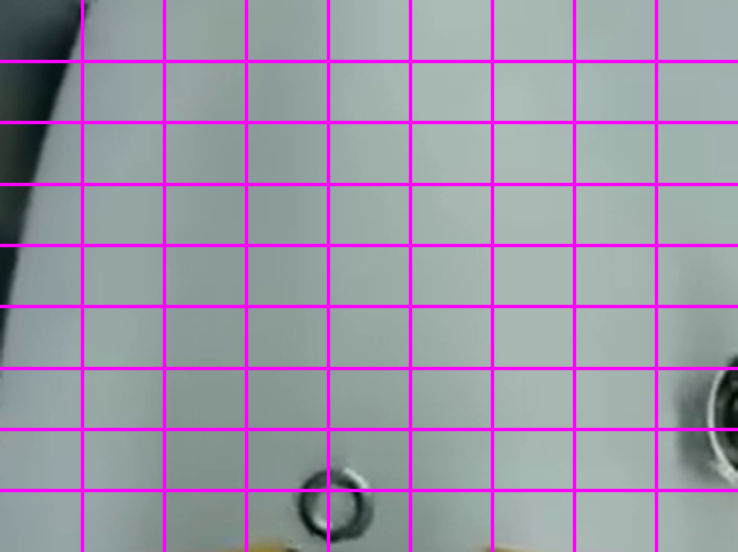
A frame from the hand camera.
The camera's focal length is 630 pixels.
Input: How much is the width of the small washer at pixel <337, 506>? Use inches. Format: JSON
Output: {"value_in": 0.8}
